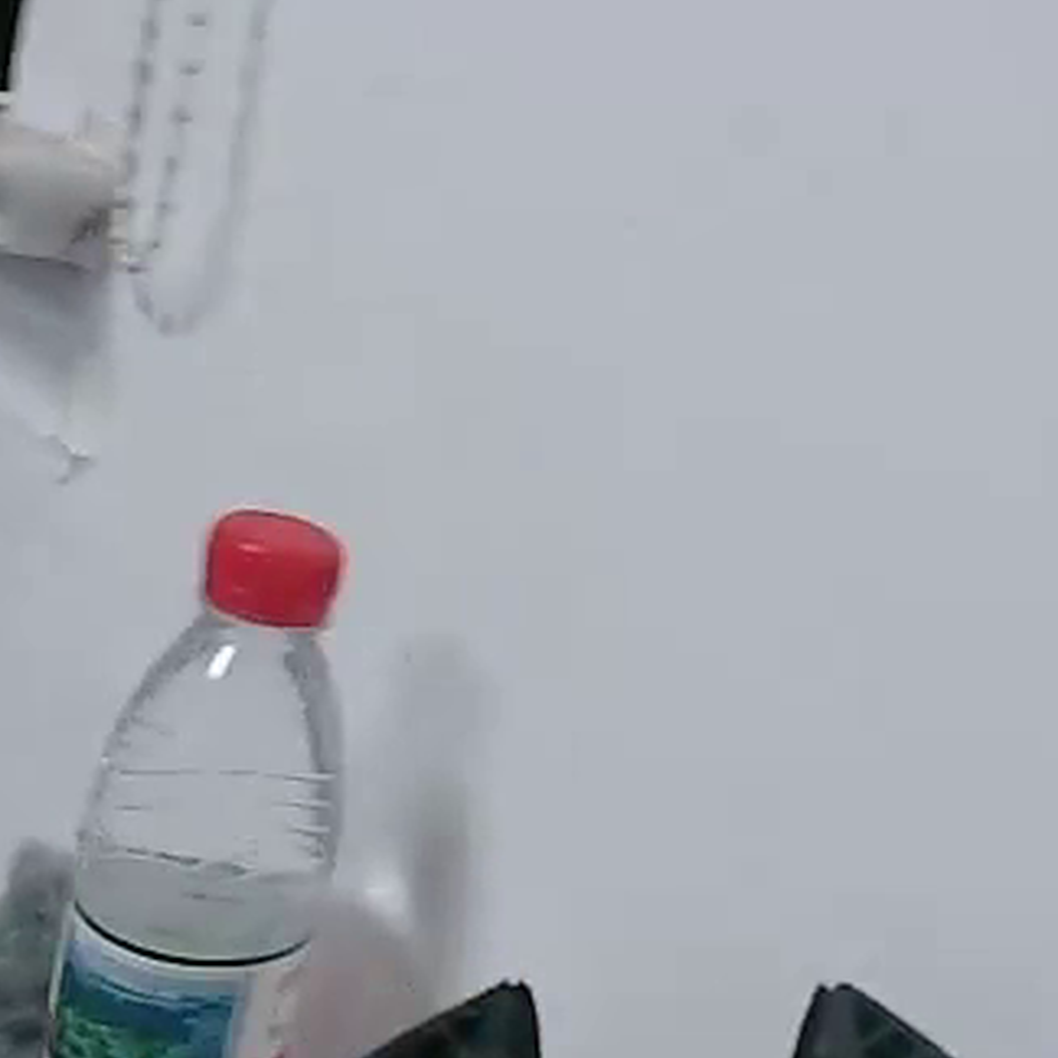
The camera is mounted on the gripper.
12 millimeters wide hole, the red cap at [272, 566] pass or not
Answer: no
Estimate depth: the red cap at [272, 566]. Report lengths in millimetres. Tell me briefly.
Answer: About 321 millimeters.
